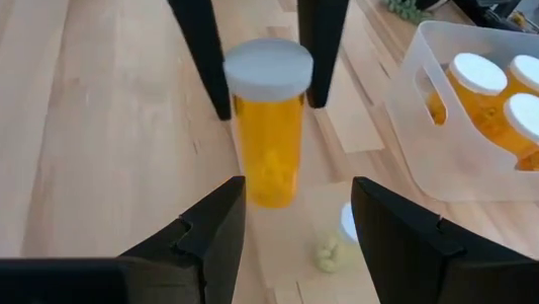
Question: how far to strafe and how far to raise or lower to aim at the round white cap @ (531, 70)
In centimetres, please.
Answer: 21.6 right, 0.6 up

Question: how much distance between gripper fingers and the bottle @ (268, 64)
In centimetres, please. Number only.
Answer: 4.3

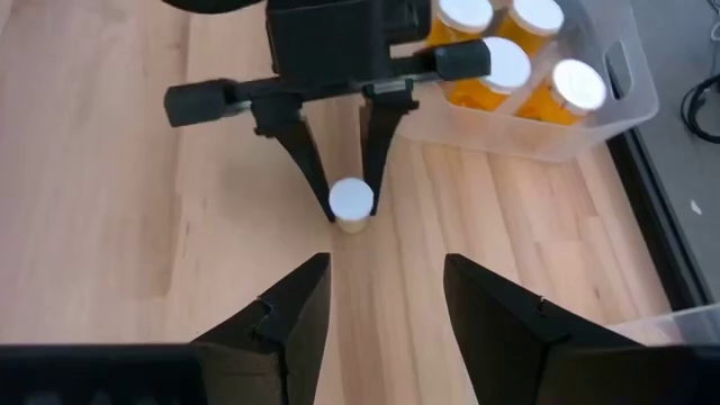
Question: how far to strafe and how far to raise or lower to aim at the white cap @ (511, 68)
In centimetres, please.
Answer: 9.9 right, 5.6 up

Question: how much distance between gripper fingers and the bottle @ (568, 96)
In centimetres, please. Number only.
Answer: 22.5

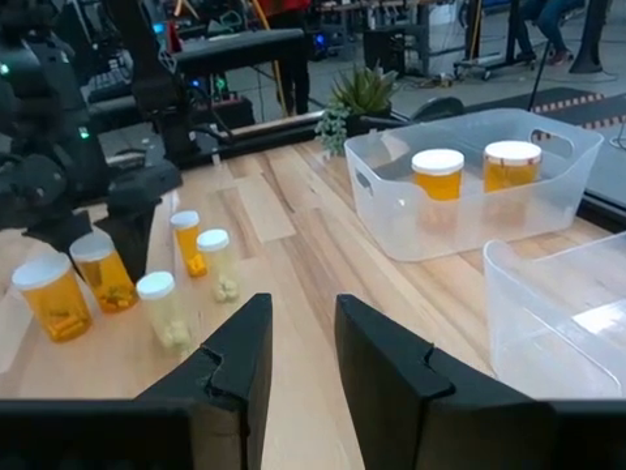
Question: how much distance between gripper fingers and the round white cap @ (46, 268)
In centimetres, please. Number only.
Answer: 29.9

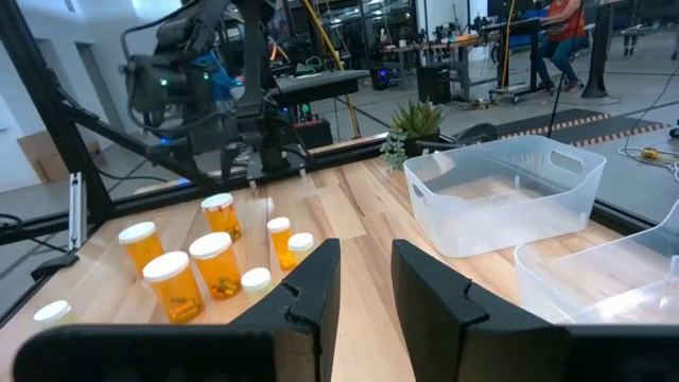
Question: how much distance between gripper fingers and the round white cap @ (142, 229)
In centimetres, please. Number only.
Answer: 40.1

